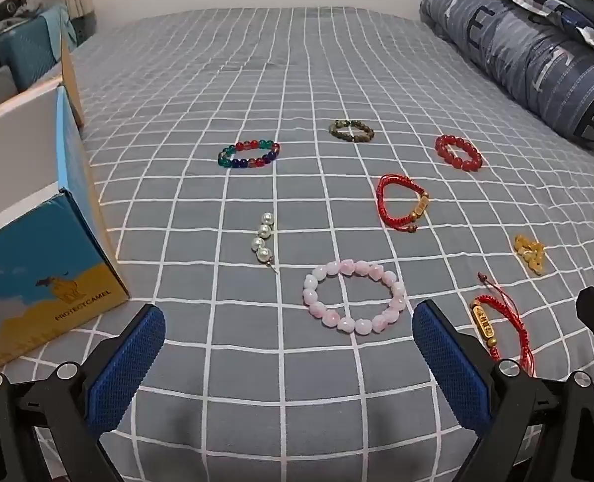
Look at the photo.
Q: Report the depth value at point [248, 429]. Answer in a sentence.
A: Point [248, 429] has a depth from the camera of 158 mm.
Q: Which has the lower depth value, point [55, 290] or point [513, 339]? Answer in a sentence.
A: Of point [55, 290] and point [513, 339], the shallower in depth is point [55, 290].
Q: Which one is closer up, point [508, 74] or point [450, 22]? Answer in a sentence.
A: Point [508, 74] and point [450, 22] differ in depth, and the closer of them is point [508, 74].
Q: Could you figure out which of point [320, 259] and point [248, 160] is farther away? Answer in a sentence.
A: In this photo, of point [320, 259] and point [248, 160], the more distant one is point [248, 160].
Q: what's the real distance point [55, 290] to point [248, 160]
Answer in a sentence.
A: As the crow flies, point [55, 290] to point [248, 160] is 240 mm.
